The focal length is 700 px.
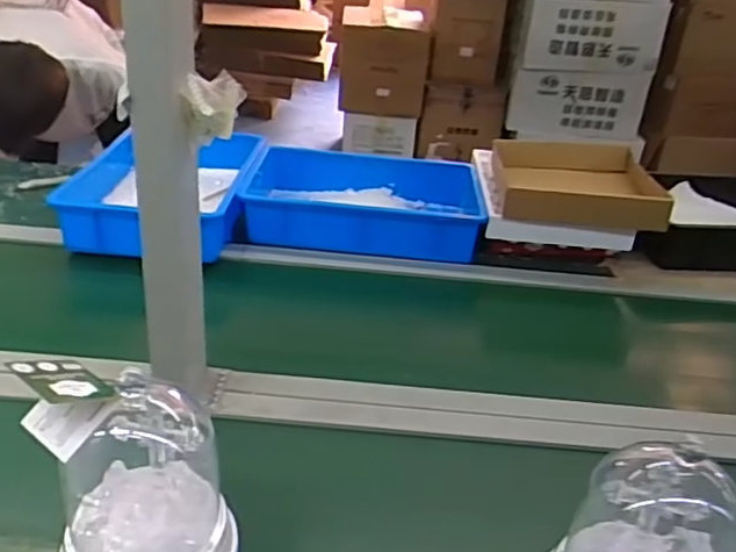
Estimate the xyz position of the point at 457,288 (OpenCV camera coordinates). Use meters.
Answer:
(0.160, 0.023, 1.249)

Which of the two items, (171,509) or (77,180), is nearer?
(171,509)

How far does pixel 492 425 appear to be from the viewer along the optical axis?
2.593 feet

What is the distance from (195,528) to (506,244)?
734 mm

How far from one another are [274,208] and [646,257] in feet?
2.106

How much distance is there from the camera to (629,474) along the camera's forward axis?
595mm

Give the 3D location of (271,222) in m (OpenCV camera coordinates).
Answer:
(-0.160, -0.088, 1.158)

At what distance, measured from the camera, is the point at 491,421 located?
79.9 cm

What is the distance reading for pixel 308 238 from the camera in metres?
1.176

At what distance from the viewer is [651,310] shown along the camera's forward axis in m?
1.239

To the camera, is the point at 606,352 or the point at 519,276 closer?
the point at 519,276

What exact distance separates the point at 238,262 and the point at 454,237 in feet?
1.189

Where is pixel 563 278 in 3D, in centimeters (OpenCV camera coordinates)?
(34.4, 0.4, 123.4)

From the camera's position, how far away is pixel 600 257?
3.985 ft

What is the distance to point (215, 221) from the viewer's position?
1.101 m

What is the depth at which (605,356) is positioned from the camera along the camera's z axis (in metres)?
1.395

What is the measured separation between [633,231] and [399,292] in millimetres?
406

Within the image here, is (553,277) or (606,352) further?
(606,352)

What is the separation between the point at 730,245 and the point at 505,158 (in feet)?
1.334

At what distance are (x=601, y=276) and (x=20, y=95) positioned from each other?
4.293 feet

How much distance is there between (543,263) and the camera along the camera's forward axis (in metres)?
1.197

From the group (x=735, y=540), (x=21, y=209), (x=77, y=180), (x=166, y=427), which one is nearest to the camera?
(x=735, y=540)

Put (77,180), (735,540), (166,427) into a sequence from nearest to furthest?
(735,540) → (166,427) → (77,180)
